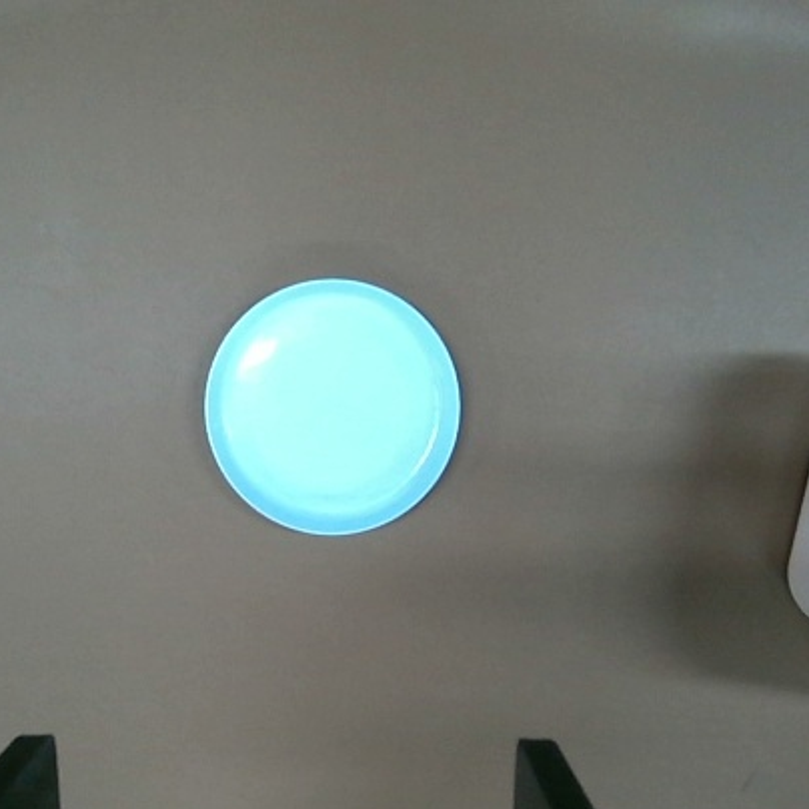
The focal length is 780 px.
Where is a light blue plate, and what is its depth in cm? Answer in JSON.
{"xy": [331, 399], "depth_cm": 57.8}
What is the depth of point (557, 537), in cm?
59.6
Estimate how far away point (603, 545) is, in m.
0.597
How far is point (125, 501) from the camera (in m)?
0.593
